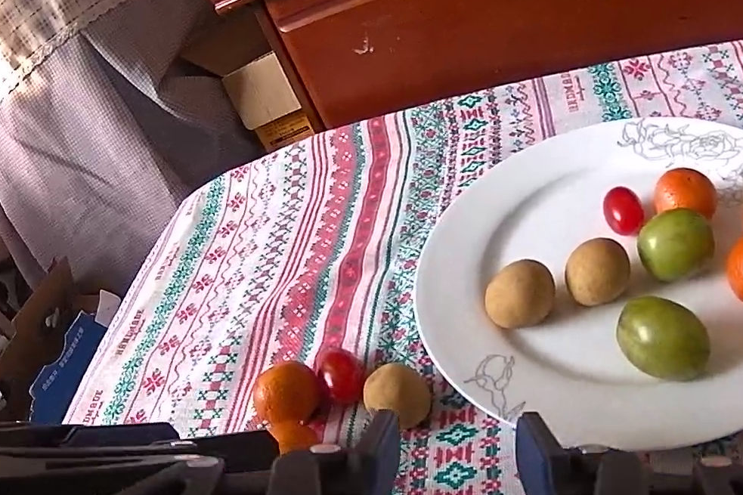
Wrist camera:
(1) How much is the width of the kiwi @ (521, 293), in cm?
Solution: Roughly 3.0 cm.
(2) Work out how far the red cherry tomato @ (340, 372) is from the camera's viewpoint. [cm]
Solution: Roughly 24.3 cm from the viewpoint.
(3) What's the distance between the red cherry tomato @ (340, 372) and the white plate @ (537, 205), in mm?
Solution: Around 134 mm.
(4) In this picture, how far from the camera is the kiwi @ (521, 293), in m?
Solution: Looks like 0.225 m.
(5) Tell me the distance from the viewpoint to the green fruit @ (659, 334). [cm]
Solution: About 18.6 cm.
